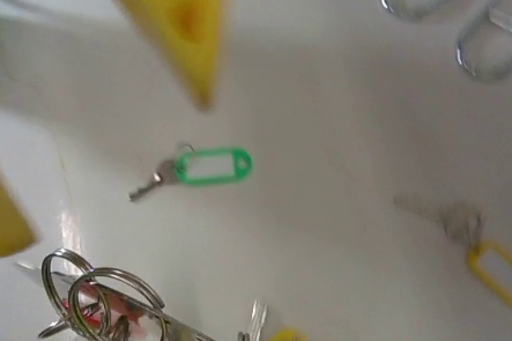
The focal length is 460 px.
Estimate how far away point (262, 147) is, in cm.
29.2
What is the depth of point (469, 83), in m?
0.295
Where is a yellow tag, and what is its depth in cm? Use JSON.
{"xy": [494, 265], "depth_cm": 26.0}
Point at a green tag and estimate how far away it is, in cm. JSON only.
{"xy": [210, 167], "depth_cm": 29.0}
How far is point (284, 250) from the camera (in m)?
0.273
